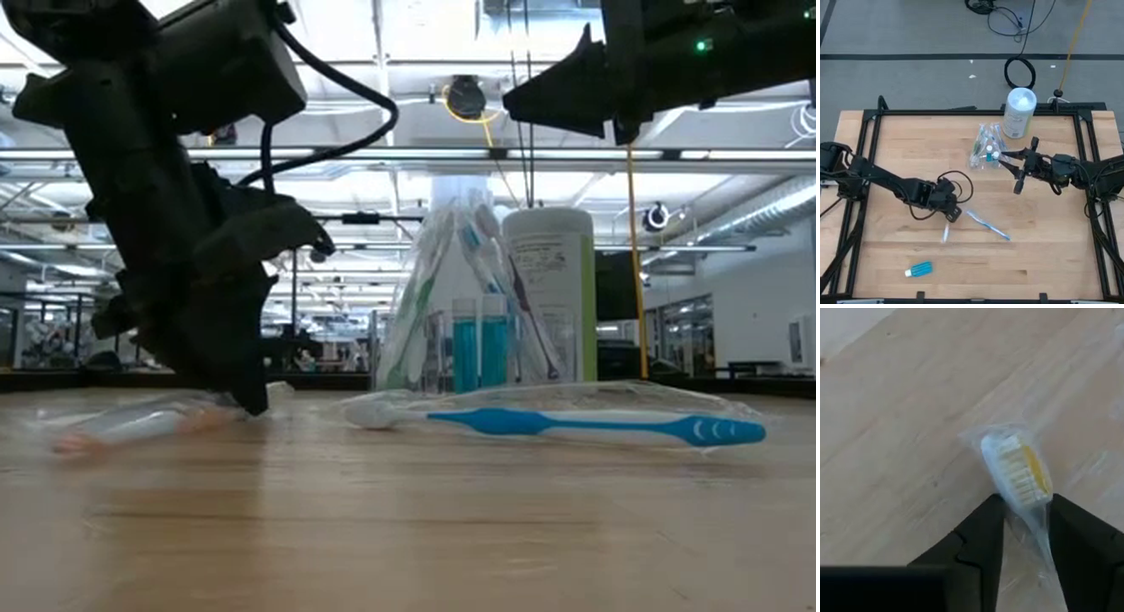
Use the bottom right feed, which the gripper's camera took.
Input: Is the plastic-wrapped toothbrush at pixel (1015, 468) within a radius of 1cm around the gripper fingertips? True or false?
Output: False.
